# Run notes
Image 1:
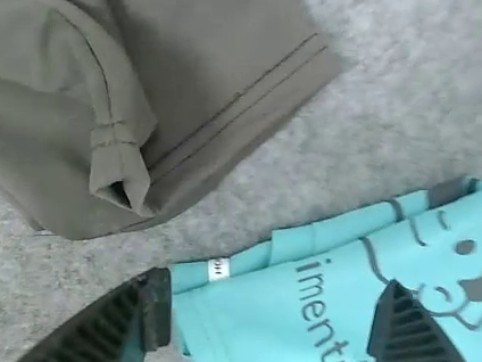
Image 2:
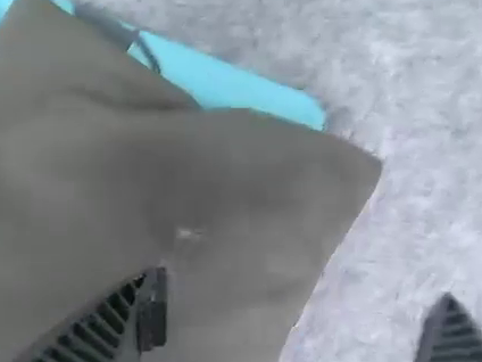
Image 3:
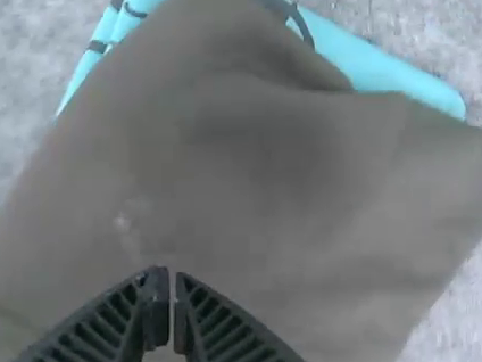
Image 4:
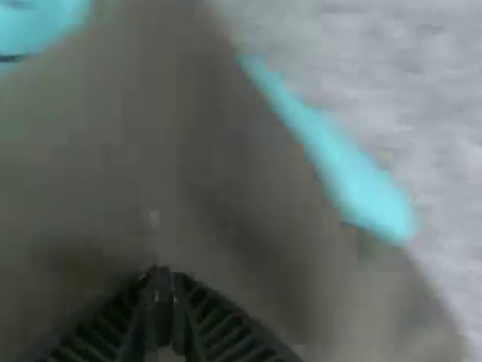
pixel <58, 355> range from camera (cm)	9.5
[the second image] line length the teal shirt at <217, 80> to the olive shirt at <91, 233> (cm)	8.1
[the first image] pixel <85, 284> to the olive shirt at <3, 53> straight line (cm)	11.4
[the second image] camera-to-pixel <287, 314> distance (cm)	22.3
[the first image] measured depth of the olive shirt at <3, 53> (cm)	20.7
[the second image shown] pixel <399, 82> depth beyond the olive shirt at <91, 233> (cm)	7.9
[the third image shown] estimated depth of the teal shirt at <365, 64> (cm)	21.9
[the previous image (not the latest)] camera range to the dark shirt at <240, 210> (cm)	20.1
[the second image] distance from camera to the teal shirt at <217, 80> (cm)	21.4
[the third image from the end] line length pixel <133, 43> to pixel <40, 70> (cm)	3.8
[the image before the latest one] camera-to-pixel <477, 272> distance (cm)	26.1
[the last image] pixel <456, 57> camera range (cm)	22.7
